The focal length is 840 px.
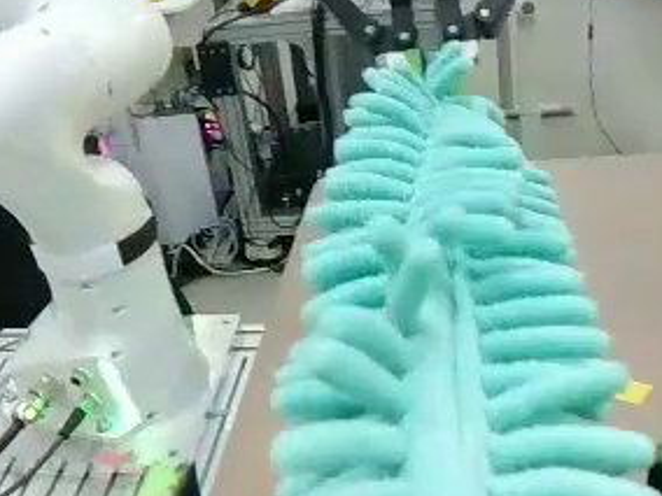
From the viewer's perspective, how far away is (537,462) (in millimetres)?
128

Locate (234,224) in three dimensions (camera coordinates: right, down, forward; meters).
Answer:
(-0.292, -0.069, 2.508)

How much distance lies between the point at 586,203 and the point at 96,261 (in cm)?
46.7

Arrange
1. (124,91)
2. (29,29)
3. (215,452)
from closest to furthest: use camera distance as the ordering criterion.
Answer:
(29,29)
(124,91)
(215,452)

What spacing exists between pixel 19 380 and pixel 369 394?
75.8 cm

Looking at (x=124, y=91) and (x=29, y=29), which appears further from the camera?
(x=124, y=91)

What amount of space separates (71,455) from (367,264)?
680 mm

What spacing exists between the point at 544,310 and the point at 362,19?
0.311 metres

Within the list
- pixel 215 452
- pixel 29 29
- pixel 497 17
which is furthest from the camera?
pixel 215 452

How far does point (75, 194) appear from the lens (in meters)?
0.686

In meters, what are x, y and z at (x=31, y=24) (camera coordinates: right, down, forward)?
(-0.252, -0.185, 0.654)

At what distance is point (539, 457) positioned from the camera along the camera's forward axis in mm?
128

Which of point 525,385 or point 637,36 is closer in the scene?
point 525,385

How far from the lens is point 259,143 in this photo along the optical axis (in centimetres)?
239.3

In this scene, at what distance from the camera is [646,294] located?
648 mm

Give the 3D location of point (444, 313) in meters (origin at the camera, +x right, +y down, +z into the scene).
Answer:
(0.023, 0.013, 0.167)

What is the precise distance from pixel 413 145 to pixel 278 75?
219.5 centimetres

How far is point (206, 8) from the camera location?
2.225 m

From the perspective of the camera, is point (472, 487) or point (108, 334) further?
point (108, 334)

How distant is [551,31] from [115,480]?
3833 millimetres

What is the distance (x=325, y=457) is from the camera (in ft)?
0.417

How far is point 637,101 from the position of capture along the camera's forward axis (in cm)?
327.5

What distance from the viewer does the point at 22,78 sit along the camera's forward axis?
61.7 cm
